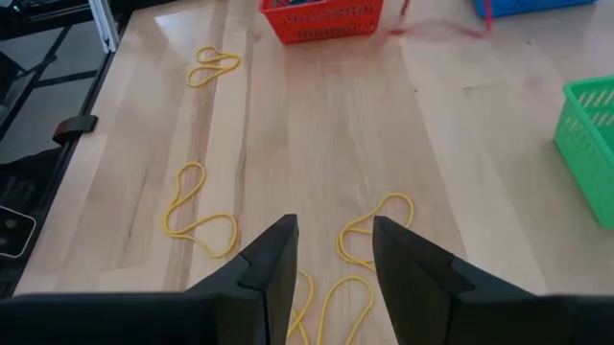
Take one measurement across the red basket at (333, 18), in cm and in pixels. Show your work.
Actual size ≈ 13.4 cm
Edge pixels: (269, 22), (378, 22)
Apparent size = 378 - 269 = 109 px
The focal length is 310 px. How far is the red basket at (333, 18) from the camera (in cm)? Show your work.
Distance from the camera = focal length · actual size / apparent size = 310 · 13.4 / 109 = 38.1 cm
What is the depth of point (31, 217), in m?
0.330
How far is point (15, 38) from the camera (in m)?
0.580
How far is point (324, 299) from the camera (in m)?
0.244
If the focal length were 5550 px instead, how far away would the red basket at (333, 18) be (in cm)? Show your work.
Distance from the camera = focal length · actual size / apparent size = 5550 · 13.4 / 109 = 682.3 cm
